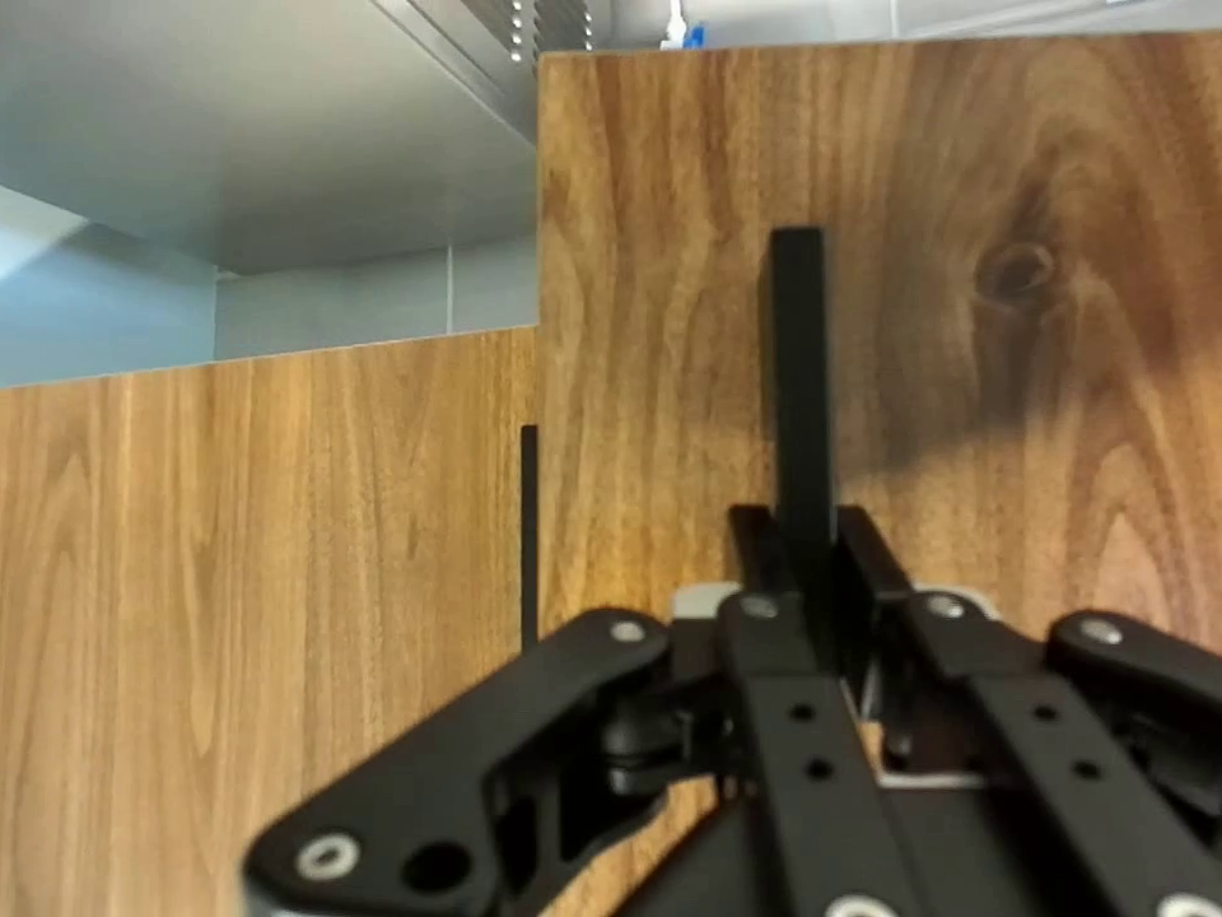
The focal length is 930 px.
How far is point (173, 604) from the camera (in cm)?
48.5
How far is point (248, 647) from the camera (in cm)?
46.7
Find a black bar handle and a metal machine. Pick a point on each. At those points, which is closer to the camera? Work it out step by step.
Black bar handle: pixel (798, 357), depth ≈ 15.8 cm
Metal machine: pixel (223, 140), depth ≈ 61.1 cm
Depths: 15.8 < 61.1
Closer to the camera: black bar handle
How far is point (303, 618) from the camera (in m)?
0.457
